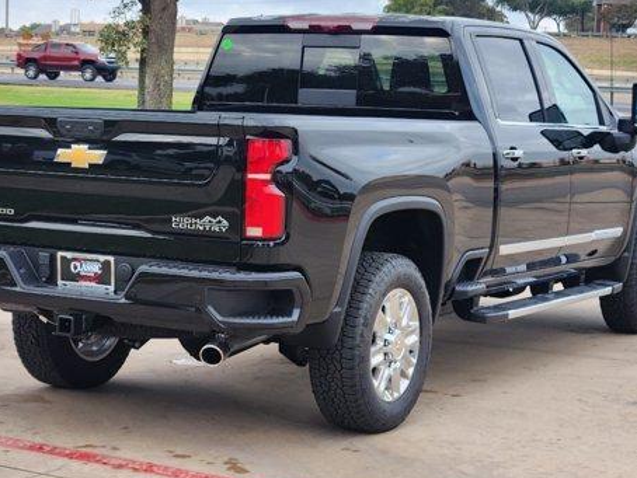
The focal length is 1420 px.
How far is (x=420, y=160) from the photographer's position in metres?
7.02

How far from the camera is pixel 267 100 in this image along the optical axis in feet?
26.8

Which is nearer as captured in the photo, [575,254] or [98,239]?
[98,239]

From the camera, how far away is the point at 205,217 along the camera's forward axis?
20.2ft

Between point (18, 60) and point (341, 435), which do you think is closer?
point (341, 435)

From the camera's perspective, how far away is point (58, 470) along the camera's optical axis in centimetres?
610

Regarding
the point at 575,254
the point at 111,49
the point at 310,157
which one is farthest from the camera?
the point at 111,49

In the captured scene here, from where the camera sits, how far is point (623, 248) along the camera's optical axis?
31.3ft

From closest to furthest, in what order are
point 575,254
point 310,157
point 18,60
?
point 310,157
point 575,254
point 18,60

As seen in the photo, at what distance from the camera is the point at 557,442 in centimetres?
687

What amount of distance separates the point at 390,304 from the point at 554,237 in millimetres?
2019

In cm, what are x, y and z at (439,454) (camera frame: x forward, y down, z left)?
(658, 99, -56)

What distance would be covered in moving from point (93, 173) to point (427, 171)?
168 cm

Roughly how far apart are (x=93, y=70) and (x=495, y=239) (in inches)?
1968

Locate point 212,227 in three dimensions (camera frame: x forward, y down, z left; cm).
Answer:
(614, -5, 46)

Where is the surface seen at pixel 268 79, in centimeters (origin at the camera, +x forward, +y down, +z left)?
(817, -92, 29)

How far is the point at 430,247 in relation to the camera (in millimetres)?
7316

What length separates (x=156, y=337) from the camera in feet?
21.8

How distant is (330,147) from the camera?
6.35 meters

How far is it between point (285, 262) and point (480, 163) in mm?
1832

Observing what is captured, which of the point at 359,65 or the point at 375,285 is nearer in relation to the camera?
the point at 375,285

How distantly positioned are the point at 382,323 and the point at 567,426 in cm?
116

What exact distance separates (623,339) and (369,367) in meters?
3.59
